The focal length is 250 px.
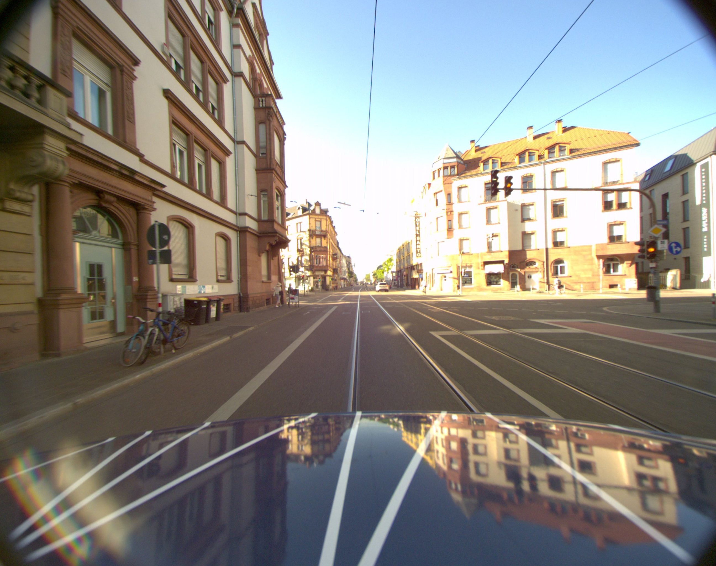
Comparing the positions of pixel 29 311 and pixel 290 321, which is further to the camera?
pixel 290 321

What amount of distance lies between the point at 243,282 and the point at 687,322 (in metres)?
19.2

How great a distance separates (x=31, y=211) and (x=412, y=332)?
9.67 metres

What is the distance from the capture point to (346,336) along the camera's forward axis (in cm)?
799

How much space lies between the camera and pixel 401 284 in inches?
2812

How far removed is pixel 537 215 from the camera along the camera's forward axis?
3063 cm

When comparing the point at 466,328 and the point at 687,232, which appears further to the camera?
the point at 687,232

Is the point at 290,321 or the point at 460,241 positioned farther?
the point at 460,241

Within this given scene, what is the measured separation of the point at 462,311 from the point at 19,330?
1497 centimetres

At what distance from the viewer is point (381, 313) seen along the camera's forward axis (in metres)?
13.5

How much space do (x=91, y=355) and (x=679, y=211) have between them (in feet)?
164

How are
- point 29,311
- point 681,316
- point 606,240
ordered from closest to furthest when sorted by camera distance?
point 29,311 < point 681,316 < point 606,240

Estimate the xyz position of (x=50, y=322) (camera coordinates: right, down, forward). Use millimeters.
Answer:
(-6590, 787, 5365)

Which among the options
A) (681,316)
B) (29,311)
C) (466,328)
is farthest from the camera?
(681,316)

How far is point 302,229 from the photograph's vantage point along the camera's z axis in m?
54.0

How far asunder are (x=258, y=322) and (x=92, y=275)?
213 inches

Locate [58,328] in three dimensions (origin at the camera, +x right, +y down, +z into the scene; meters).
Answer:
(-6.50, 0.92, 5.43)

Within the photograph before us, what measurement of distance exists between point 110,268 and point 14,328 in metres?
2.80

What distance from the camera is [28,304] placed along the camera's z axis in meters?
5.07

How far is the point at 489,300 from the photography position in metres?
20.3

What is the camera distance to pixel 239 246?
14.2 m

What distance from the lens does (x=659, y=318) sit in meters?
10.2

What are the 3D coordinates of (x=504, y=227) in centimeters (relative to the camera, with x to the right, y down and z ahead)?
(1809, -727, 3135)
